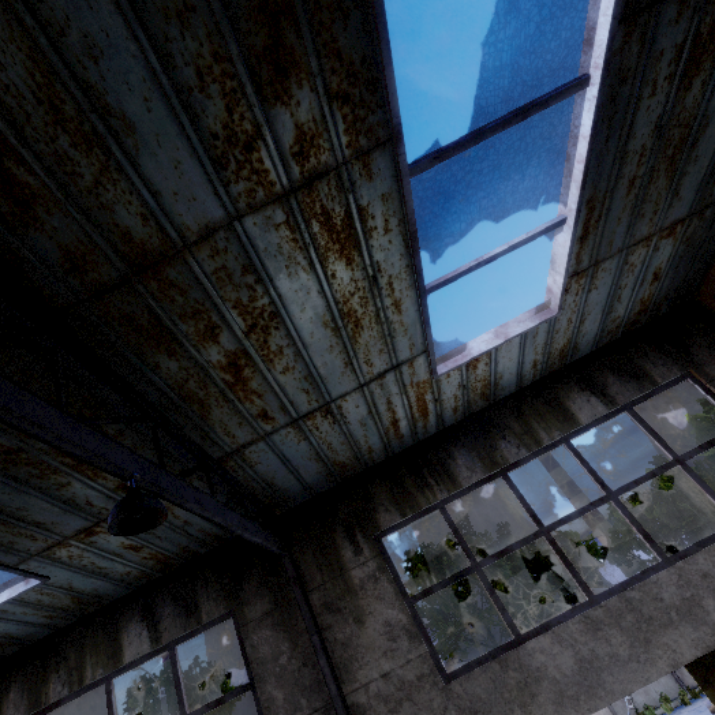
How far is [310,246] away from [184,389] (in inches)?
77.4

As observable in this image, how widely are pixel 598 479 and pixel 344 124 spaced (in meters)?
5.98

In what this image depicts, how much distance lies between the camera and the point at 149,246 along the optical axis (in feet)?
11.0

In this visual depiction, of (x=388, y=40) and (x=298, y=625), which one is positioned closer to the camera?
(x=388, y=40)

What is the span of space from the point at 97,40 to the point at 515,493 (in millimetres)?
6848

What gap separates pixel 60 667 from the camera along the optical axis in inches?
247

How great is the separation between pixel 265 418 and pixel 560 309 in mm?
4282

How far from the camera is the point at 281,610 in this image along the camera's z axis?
6225 millimetres

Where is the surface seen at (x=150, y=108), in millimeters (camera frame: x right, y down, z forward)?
(-1326, -1576, 2820)

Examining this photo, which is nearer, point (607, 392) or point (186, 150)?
point (186, 150)

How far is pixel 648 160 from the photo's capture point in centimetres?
512

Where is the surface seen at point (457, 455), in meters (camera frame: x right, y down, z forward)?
(1.59, 1.59, 7.07)

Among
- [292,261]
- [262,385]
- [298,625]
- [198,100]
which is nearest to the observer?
[198,100]

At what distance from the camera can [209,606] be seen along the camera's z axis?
21.1ft

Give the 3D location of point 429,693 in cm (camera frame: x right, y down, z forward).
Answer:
(92, 435, 541)

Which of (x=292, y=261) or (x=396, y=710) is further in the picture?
(x=396, y=710)

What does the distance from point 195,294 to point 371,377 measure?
101 inches

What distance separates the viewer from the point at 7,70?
2415 mm

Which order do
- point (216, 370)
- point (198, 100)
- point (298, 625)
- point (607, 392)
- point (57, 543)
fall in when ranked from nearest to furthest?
1. point (198, 100)
2. point (216, 370)
3. point (57, 543)
4. point (298, 625)
5. point (607, 392)

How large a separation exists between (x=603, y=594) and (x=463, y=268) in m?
4.65

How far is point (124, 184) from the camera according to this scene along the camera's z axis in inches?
119

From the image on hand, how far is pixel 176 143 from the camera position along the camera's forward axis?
301cm

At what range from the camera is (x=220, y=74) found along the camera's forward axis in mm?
2877
